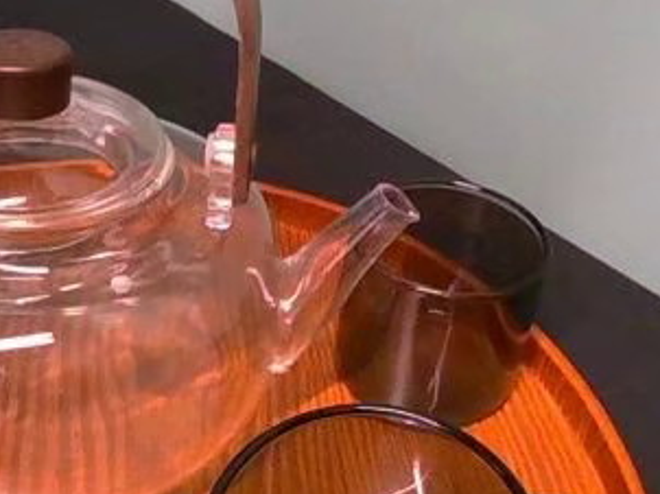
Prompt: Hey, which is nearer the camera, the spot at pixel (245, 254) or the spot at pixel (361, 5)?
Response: Should be the spot at pixel (245, 254).

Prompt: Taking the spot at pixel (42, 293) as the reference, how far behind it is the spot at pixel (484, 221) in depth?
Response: The spot at pixel (484, 221) is 3.7 inches farther back.

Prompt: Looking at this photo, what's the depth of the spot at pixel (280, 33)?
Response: Approximately 21.8 inches.

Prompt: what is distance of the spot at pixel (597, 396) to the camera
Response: 12.8 inches from the camera.

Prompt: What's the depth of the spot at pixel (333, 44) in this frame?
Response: It's about 20.3 inches away.

